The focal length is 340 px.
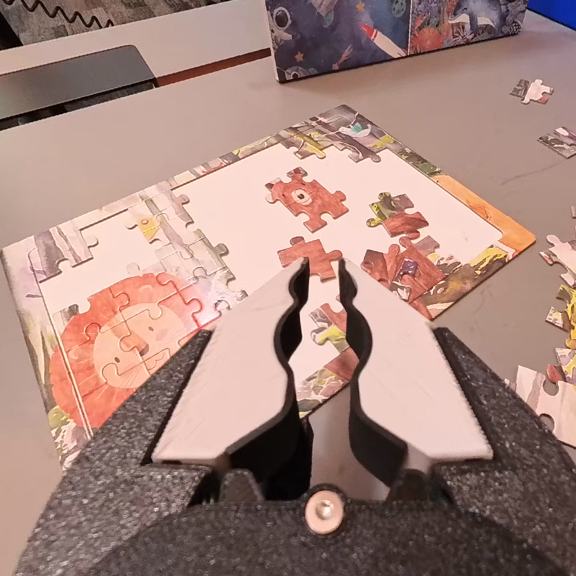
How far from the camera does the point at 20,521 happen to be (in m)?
0.164

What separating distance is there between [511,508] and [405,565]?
0.073 feet

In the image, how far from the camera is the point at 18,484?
173 mm

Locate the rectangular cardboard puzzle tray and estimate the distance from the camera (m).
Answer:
[509, 236], 0.215 m

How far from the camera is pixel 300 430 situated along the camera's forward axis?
16.7cm

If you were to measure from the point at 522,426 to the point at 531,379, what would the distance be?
0.131 m

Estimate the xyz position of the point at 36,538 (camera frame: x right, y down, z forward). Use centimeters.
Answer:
(-4.0, 4.1, 5.9)

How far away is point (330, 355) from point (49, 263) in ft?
0.653

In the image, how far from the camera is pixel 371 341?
0.088 meters

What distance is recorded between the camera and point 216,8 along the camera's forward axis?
0.481 m

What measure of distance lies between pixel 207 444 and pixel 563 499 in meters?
0.064

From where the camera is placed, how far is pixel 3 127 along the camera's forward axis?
1.199 ft

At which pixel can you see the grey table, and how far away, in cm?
(406, 102), 31.8 cm

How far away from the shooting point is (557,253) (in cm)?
20.3

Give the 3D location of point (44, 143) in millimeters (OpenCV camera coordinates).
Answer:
(-208, -126, 332)

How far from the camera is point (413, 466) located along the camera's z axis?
61mm
